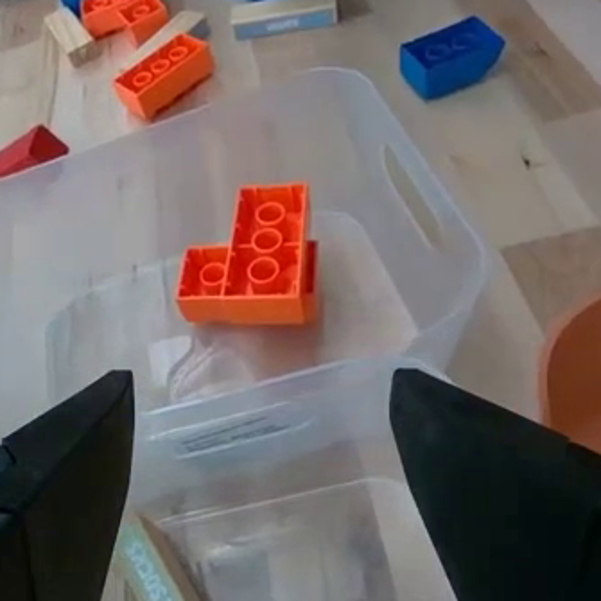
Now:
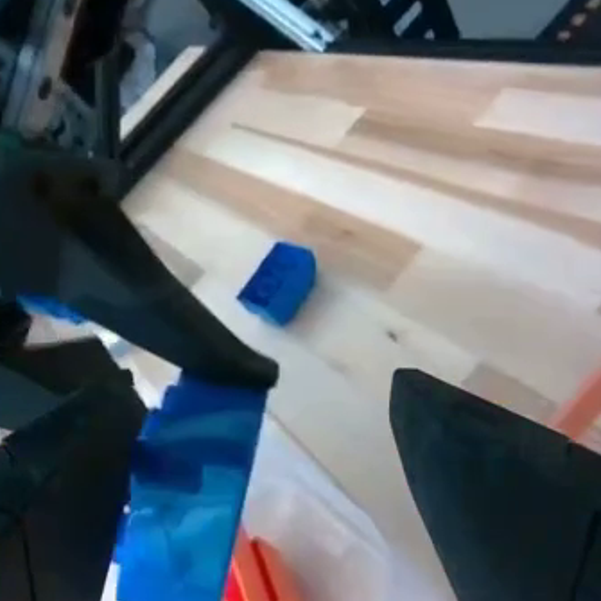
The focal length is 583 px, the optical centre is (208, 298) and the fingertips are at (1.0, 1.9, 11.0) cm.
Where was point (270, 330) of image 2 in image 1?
[412, 96]
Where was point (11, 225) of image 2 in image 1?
out of view
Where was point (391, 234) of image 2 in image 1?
[589, 77]
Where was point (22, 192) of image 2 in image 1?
out of view
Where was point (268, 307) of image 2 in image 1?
[428, 71]
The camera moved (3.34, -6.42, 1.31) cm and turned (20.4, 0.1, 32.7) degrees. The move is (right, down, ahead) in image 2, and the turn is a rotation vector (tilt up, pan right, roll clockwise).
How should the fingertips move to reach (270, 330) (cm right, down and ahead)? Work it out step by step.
In image 1: (412, 96)
Lens distortion: small
Without the rotation = (412, 96) rotated by (-20.4, -0.1, -32.7) degrees = (319, 231)
Parallax in y = 231 - 330 = -99 px
Pixels from centre = 231 - 298 = -67 px
Depth = (focal length * move down - pixels from centre * move ahead) / parallax = (583 * (-6.42) - (-67) * 1.31) / (-99) = (-3742.86 - (-87.77)) / (-99) = -3655.09 / (-99) = 36.9 cm
Right of the camera = (x - centre x) * depth / focal length = (270 - 208) * 36.9 / 583 = 3.9 cm
Down from the camera = (y - centre y) * depth / focal length = (330 - 298) * 36.9 / 583 = 2.0 cm
Offset = (right, down, depth) - fingertips = (3.9, 2.0, 36.9) - (1.0, 1.9, 11.0) = (2.9, 0.1, 25.9) cm
Between the fingers? no
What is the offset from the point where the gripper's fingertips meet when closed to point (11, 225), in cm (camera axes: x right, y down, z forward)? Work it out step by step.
In image 1: out of view, so can't triangulate
Depth: about 13.4 cm
Right of the camera = (x - centre x) * depth / focal length = (11 - 208) * 13.4 / 583 = -4.5 cm
Down from the camera = (y - centre y) * depth / focal length = (225 - 298) * 13.4 / 583 = -1.7 cm
Offset = (right, down, depth) - fingertips = (-4.5, -1.7, 13.4) - (1.0, 1.9, 11.0) = (-5.5, -3.6, 2.4) cm
Between the fingers? no
